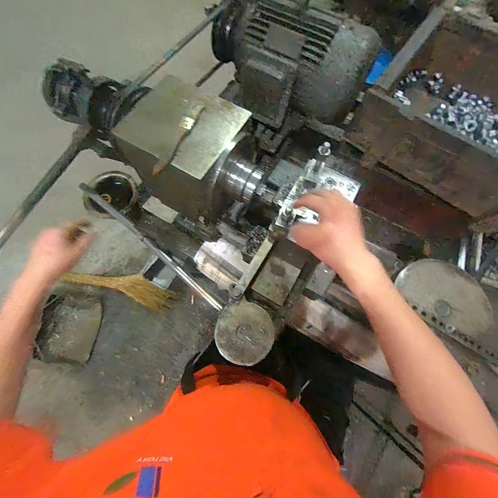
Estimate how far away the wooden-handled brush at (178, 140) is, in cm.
38.8
